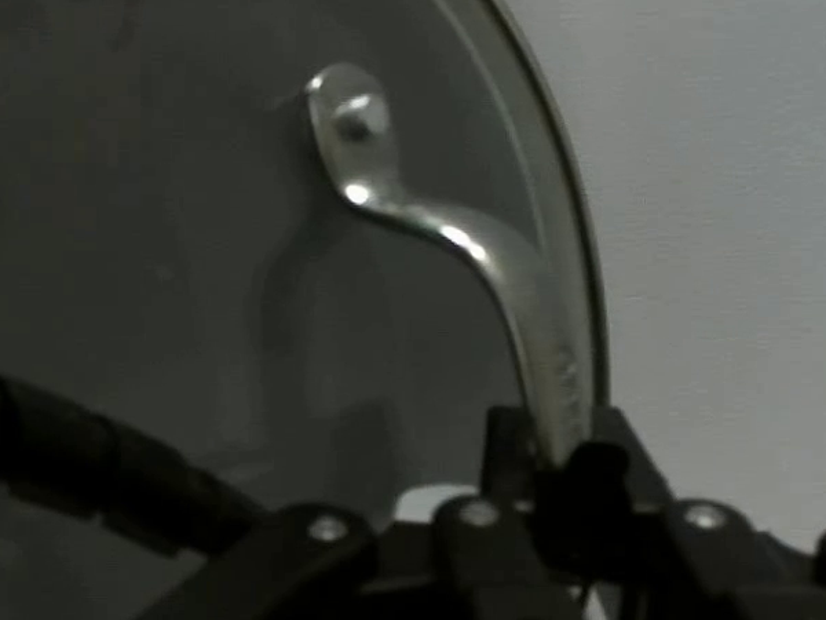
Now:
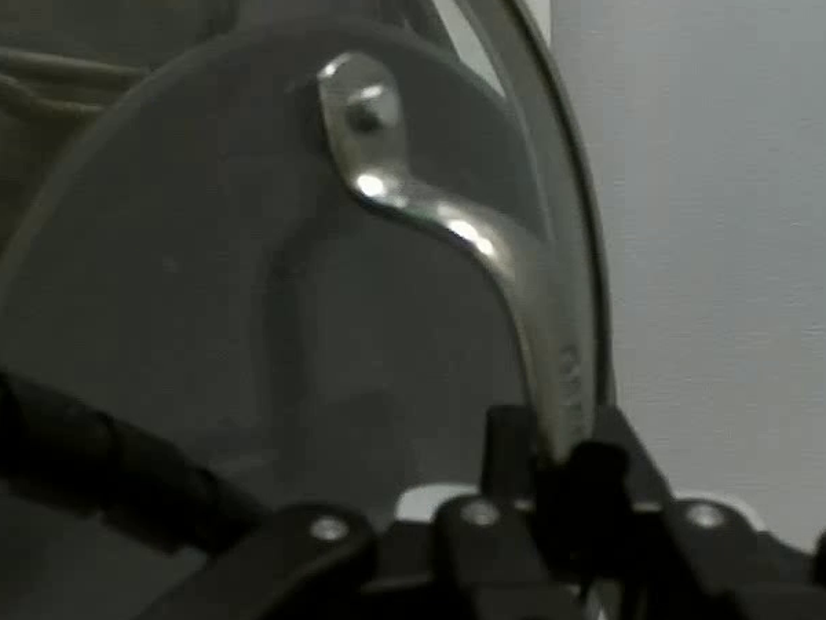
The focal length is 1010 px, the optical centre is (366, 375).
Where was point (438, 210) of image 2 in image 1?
moved
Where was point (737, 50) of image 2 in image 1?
out of view
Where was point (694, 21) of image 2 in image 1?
out of view
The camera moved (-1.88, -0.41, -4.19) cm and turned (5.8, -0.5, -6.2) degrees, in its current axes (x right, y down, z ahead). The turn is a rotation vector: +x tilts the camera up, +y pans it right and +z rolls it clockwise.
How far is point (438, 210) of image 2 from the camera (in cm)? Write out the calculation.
Match in image 1: it moved, so can't triangulate
Depth ≈ 15.9 cm
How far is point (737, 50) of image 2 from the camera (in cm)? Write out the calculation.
Match in image 1: out of view, so can't triangulate
Depth ≈ 38.2 cm
